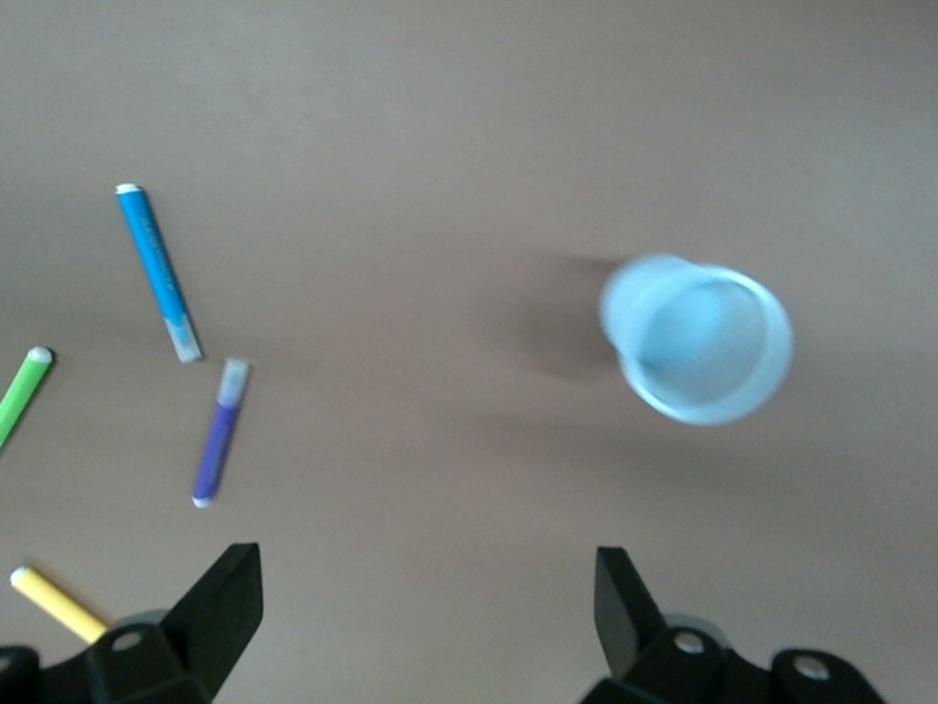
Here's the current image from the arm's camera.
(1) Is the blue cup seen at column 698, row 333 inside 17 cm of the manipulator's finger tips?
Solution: No.
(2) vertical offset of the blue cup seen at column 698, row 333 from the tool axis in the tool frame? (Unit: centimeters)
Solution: The up/down move of the end effector in its own frame that lines it up with the blue cup seen at column 698, row 333 is 4.6 cm up.
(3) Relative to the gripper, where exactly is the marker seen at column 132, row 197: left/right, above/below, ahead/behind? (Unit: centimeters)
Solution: To get to the marker seen at column 132, row 197: 23.1 cm left, 14.4 cm up and 26.0 cm forward.
